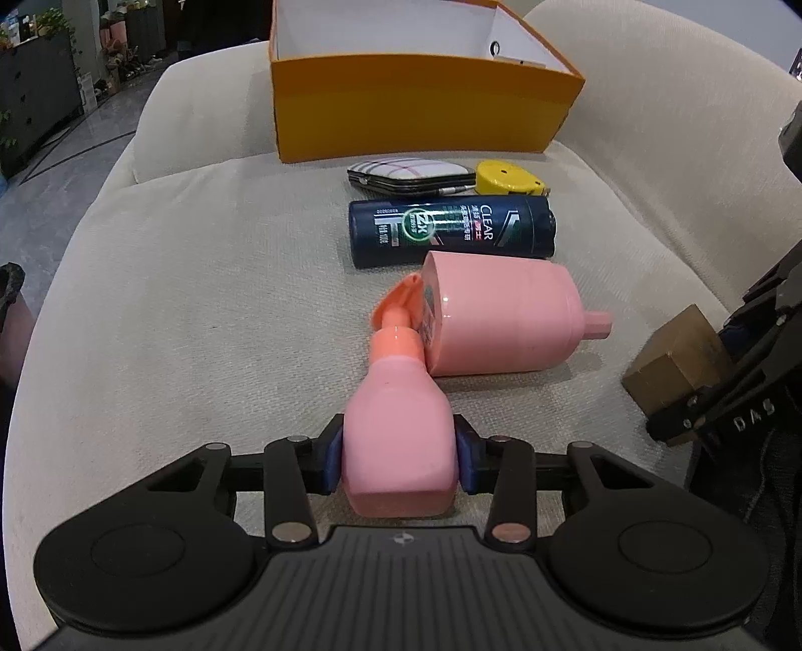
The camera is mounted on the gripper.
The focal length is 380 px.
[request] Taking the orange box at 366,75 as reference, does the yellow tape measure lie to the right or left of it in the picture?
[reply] right
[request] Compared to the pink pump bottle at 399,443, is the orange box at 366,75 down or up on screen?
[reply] up
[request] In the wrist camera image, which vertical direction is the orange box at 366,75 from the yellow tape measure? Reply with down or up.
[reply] up
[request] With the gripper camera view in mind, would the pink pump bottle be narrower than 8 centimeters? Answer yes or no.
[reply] yes
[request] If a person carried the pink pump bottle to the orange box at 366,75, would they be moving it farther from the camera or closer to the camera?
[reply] farther
